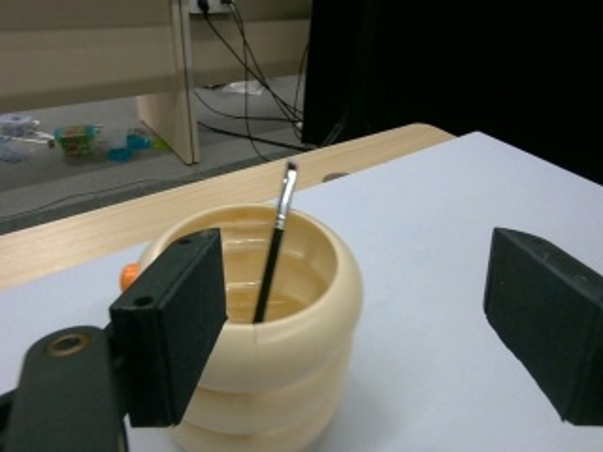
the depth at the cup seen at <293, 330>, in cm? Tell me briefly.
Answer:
The depth of the cup seen at <293, 330> is 15.4 cm.
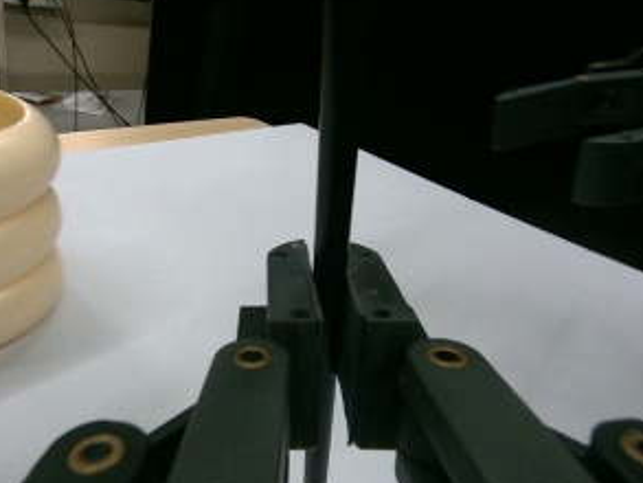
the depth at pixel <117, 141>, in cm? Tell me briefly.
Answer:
The depth of pixel <117, 141> is 50.7 cm.
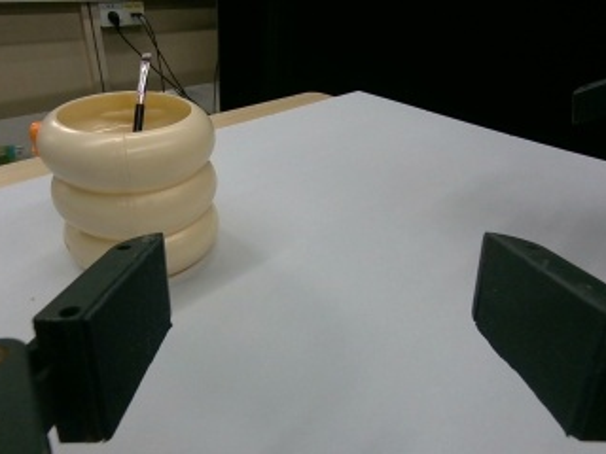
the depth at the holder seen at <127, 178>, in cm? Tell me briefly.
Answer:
The depth of the holder seen at <127, 178> is 21.8 cm.
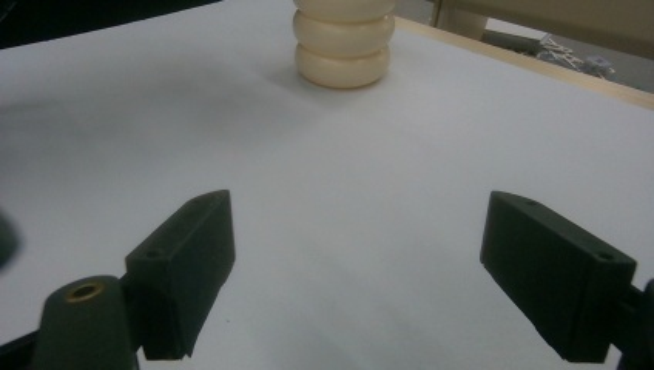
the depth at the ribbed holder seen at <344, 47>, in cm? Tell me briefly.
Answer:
The depth of the ribbed holder seen at <344, 47> is 31.1 cm.
